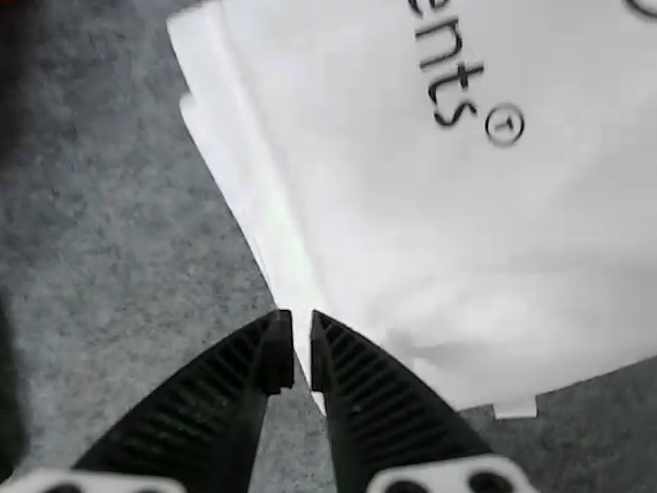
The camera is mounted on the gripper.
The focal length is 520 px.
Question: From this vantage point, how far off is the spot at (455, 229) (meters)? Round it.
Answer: 0.18 metres

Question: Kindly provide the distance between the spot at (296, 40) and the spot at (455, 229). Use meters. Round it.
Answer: 0.08 metres

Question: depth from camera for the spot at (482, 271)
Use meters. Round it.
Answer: 0.18 metres

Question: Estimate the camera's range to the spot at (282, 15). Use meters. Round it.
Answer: 0.16 metres

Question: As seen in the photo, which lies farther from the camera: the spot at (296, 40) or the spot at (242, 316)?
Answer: the spot at (242, 316)

